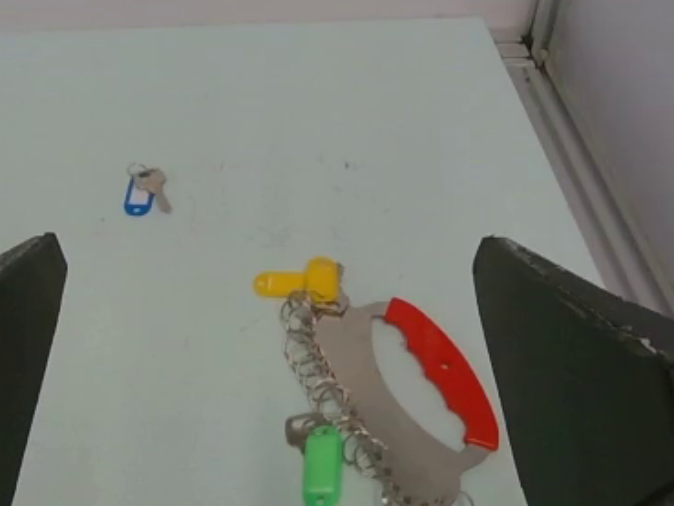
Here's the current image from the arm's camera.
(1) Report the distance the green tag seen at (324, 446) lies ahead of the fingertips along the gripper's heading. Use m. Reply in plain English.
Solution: For the fingertips to be even with the green tag seen at (324, 446), the arm must advance 0.055 meters.
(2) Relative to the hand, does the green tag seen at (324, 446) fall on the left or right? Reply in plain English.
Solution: With respect to the fingers, the green tag seen at (324, 446) is located on the right.
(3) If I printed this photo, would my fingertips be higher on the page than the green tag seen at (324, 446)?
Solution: Yes.
